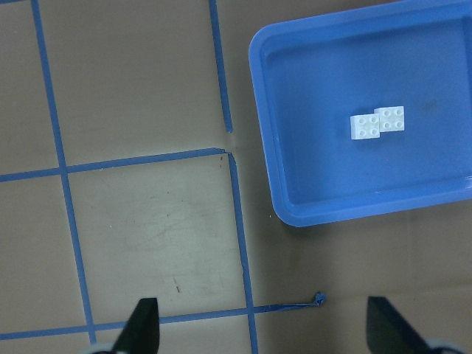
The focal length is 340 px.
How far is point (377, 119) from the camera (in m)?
0.451
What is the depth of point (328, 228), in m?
0.489
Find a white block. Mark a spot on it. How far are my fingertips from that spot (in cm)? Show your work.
Where the fingertips would meet: at (264, 300), depth ≈ 16.0 cm
White block: at (366, 125), depth ≈ 45.2 cm
Forward = object depth − fingertip depth = 45.2 − 16.0 = 29.2 cm
Right of the fingertips ≈ 15.6 cm
Down from the fingertips ≈ -12.7 cm
Total distance = √(forward² + right² + down²) = √(29.2² + 15.6² + (-12.7)²) = 35.5 cm
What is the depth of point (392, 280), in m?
0.497
